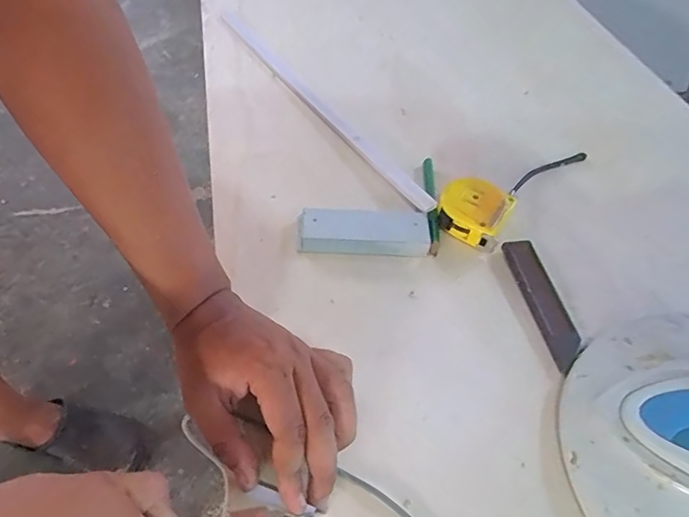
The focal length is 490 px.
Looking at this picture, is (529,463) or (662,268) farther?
(662,268)

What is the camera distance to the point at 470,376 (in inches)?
15.54

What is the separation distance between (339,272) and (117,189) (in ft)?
0.673

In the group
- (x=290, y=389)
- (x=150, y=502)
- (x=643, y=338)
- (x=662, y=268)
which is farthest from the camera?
(x=662, y=268)

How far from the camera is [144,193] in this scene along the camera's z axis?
0.321 meters

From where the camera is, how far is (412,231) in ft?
1.533

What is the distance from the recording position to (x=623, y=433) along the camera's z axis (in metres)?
0.341

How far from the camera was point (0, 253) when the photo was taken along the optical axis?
1.162m

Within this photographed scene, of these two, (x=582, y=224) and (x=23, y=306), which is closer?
(x=582, y=224)

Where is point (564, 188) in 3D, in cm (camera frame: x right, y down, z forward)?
(23.3, -7.5, 53.4)

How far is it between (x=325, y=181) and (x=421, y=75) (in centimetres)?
24.9

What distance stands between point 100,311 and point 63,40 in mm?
895

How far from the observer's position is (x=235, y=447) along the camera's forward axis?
0.313m

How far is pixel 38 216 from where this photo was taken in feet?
4.036

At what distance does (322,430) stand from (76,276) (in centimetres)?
100.8

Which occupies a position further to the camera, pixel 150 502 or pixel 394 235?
pixel 394 235

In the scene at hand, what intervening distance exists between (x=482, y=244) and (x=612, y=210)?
0.556 feet

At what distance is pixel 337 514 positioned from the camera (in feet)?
1.072

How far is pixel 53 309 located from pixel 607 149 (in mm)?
1073

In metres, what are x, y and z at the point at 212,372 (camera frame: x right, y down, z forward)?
(-0.085, 0.073, 0.314)

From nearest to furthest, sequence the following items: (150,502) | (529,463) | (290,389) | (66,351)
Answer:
(150,502) → (290,389) → (529,463) → (66,351)

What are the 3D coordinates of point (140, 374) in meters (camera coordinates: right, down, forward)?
(-0.413, 0.234, 0.985)

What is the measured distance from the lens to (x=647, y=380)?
365 mm
